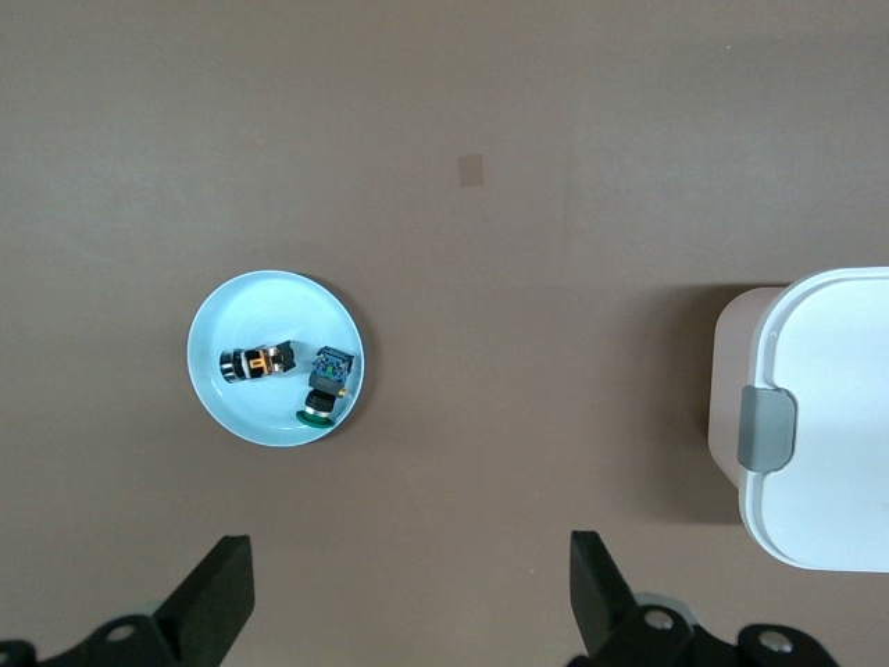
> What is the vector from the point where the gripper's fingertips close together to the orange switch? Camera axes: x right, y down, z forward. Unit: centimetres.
(-17.9, -3.9, 36.7)
